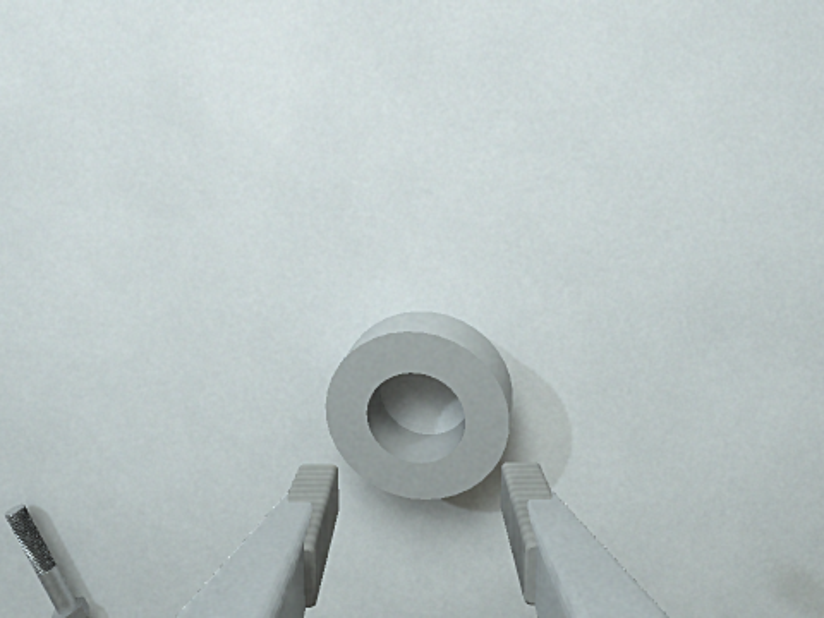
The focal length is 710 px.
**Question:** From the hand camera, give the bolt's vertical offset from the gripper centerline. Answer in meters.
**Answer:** Down by 0.095 m.

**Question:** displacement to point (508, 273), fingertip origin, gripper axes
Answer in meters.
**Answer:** Right by 0.029 m / up by 0.029 m / forward by 0.095 m.

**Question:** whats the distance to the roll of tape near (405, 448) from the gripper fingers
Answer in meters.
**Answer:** Approximately 0.103 m.

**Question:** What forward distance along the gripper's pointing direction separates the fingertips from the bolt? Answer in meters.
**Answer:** Approximately 0.141 m.

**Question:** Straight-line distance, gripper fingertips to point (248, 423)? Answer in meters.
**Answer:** Approximately 0.140 m.

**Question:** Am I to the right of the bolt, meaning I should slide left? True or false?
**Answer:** True.

